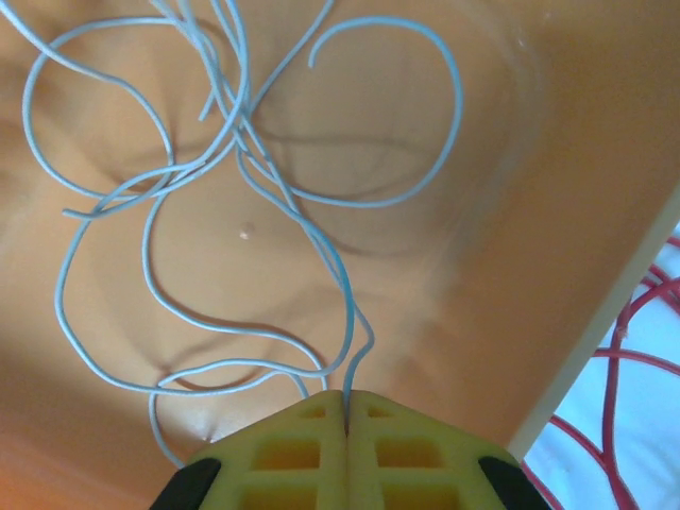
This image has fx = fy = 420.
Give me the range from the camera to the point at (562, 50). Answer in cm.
Depth: 12.8cm.
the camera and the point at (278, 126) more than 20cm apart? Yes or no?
no
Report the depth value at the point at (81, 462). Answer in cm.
Roughly 14.4cm.
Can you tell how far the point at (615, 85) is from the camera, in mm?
Somewhere near 113mm.
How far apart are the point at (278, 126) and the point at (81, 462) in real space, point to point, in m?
I get 0.135m.
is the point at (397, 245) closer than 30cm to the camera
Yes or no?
yes
